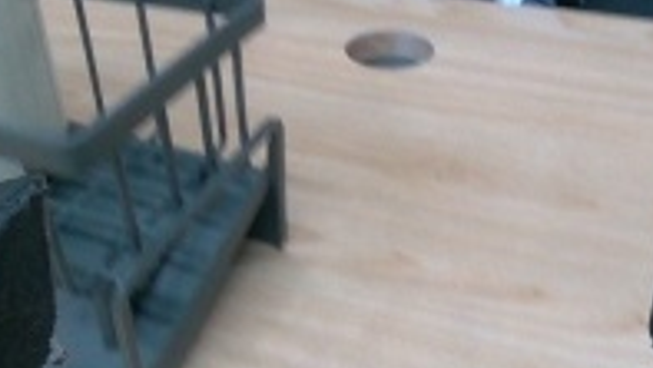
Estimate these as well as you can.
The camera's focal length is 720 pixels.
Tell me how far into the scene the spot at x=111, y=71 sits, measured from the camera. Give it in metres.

It's about 0.402 metres away.

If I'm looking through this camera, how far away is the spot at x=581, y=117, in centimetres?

The depth is 35.5 centimetres.

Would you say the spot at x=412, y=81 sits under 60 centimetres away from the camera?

yes

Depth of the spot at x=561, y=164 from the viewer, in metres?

Looks like 0.323 metres.

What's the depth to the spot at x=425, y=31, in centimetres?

Somewhere near 43.6 centimetres.

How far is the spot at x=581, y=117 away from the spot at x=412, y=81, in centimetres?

8.6 centimetres

